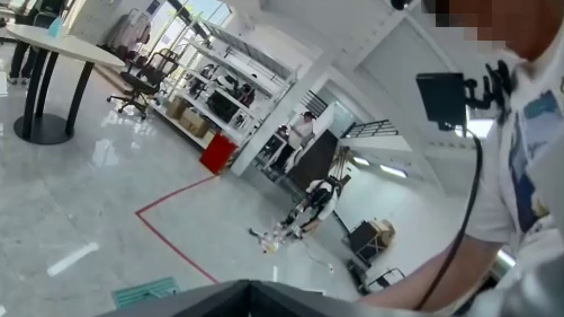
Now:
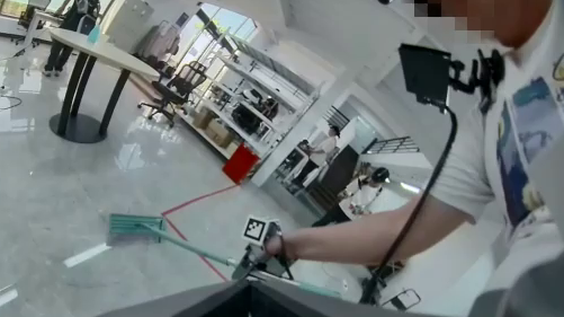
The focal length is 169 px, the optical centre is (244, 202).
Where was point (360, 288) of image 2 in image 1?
[346, 270]
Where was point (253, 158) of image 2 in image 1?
[231, 146]
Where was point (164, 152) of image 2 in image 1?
[138, 147]
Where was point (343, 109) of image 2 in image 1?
[321, 94]
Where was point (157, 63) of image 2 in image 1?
[127, 54]
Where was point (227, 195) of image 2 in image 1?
[206, 187]
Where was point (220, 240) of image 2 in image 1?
[199, 236]
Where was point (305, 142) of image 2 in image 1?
[284, 128]
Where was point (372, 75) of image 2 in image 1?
[349, 58]
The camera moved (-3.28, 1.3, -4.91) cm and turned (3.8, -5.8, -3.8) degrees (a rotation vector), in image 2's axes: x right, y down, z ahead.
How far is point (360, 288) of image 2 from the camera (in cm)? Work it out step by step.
Same point in image 1: (346, 270)
Lens distortion: too large to triangulate
Depth: about 232.0 cm
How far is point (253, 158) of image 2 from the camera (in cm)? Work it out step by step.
Same point in image 1: (231, 146)
Lens distortion: small
With the camera's turn undone = (231, 146) rotated by (-3.8, 5.8, 3.8) degrees = (252, 158)
Shift in x = 252 - 253 = -1 px, too small to triangulate
Depth: about 209.1 cm
